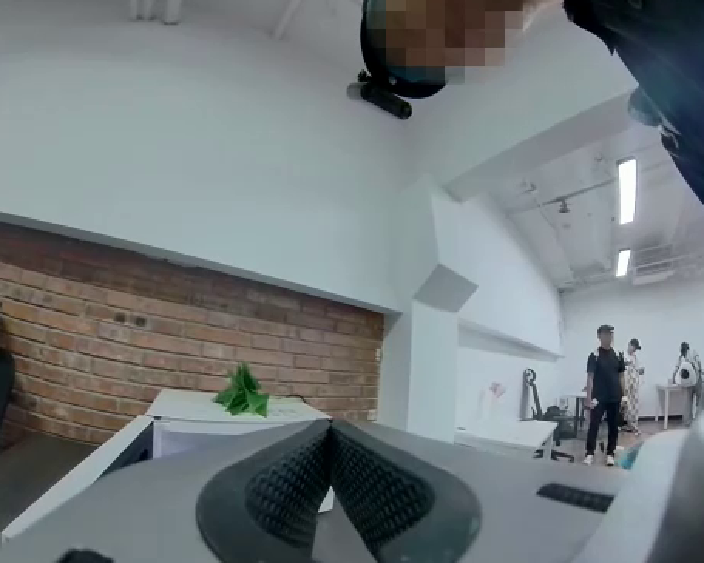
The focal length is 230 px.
Tell me whether the point at [446, 387] is closer to the camera than the point at [133, 162]. -> no
Next, the distance between the point at [289, 316] and the point at [181, 241]. Answer in cm. A rough figure will do. -> 49
The point at [429, 190] is how far from the camera (cm)? A rough figure will do. -> 121
Depth of the point at [181, 241] from the viewer (cm)? A rough figure will do. -> 63
Work out how far the point at [127, 279] is from the point at [429, 190]. Answer in cm. A rough figure will do. -> 140
From the camera, how far is the point at [127, 279] (cm)? A rough figure will do. -> 59
Could you estimate how far the point at [289, 316] is from the camera (cm)? A rough figure will do. -> 92
distance camera the point at [257, 321]
Answer in cm. A rough figure will do. -> 83
